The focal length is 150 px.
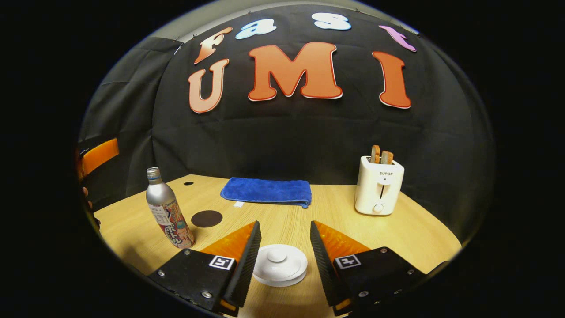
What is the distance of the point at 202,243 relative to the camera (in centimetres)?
20.2

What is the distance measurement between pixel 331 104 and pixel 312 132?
12.7 cm

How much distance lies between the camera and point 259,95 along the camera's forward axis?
17.75 inches

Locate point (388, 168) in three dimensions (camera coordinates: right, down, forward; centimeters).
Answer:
(24.1, 1.4, 25.6)

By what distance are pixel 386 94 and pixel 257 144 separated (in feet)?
1.759

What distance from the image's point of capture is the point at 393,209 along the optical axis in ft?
0.868

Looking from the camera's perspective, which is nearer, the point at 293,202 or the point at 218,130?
the point at 293,202

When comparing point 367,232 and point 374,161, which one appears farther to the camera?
point 374,161

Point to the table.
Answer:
(410, 238)

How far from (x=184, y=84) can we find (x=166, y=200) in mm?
712

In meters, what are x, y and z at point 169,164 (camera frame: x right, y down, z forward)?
(-0.739, 0.014, 0.696)

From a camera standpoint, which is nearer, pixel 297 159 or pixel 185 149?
pixel 297 159

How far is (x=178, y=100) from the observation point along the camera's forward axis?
51.9 cm

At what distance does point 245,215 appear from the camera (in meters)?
0.329

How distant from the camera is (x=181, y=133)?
58.8 centimetres

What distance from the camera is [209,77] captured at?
17.93 inches

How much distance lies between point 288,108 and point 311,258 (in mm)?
476

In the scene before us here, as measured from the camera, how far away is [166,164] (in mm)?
696
